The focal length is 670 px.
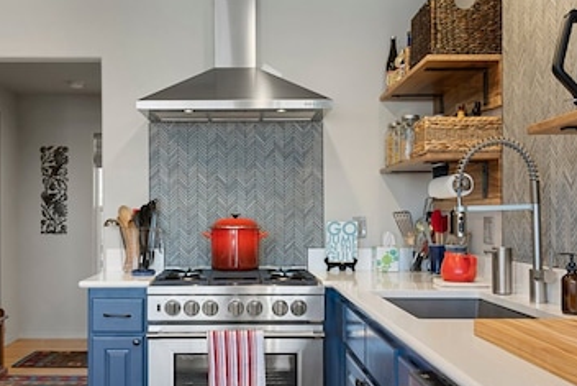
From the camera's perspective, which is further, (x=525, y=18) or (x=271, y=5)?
(x=271, y=5)

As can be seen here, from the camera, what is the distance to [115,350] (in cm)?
285

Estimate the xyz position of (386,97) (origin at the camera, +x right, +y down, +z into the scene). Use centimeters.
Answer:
(51, -50, 358)

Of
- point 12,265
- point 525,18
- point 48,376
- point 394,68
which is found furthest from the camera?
point 12,265

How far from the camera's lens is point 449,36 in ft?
9.20

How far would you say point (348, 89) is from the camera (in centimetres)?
366

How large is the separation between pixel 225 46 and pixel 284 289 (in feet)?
4.46

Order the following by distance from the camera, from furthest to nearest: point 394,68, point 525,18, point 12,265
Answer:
point 12,265
point 394,68
point 525,18

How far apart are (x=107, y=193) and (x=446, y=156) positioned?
1.79 metres

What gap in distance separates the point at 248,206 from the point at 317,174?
0.41 metres

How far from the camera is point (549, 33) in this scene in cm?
235

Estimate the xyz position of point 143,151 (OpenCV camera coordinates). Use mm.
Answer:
(-786, -221, 3554)

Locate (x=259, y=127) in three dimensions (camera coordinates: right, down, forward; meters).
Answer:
(-0.16, -0.35, 3.62)

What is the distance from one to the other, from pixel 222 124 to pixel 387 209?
1007 millimetres

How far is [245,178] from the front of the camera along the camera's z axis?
360cm

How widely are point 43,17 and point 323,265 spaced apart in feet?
6.59

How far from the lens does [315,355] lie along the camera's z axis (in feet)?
9.46

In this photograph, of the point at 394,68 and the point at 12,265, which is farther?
the point at 12,265

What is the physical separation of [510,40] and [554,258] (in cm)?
89

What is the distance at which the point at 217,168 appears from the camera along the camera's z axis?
3592 millimetres

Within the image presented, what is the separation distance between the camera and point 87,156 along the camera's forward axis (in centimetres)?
637

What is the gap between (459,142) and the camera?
9.13ft

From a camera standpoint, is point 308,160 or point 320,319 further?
point 308,160
